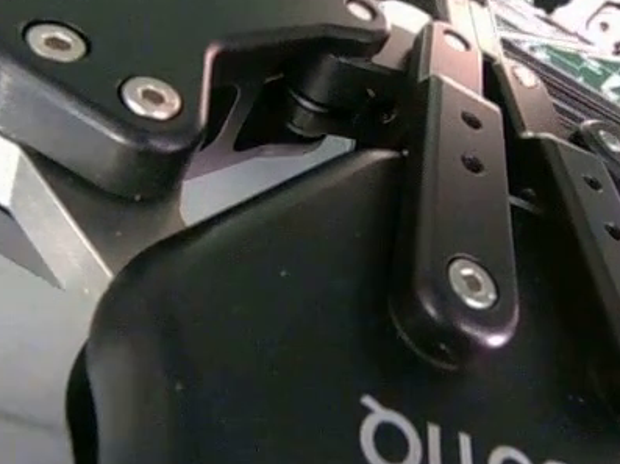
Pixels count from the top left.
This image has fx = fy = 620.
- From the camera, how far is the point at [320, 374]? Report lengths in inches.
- About 2.6 in from the camera.
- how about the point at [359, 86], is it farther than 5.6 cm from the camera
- yep
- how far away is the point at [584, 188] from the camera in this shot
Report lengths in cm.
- 10.0 cm, roughly.
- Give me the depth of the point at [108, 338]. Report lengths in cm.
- 6.6 cm from the camera.
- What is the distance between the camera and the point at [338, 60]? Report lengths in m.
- 0.118 m.
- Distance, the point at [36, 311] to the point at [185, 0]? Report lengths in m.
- They're about 0.064 m apart.
